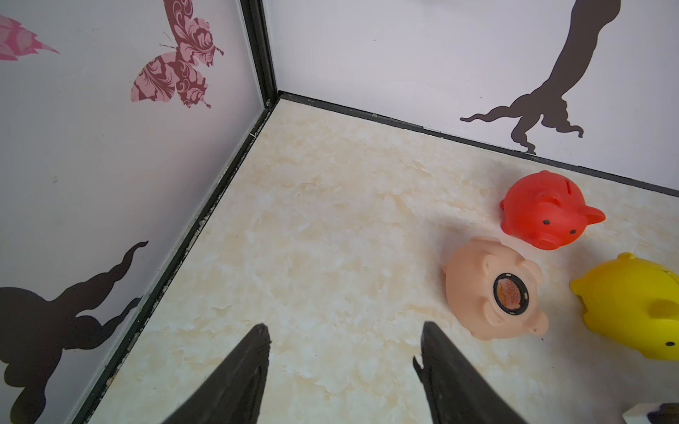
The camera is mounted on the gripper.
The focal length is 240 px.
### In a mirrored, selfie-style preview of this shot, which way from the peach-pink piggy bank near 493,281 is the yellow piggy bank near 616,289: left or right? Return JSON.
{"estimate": "left"}

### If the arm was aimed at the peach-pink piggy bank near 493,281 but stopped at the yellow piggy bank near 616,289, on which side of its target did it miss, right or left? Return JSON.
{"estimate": "right"}

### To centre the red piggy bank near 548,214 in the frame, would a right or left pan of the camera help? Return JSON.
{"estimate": "right"}

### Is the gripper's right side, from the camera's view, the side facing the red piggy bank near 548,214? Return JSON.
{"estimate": "yes"}

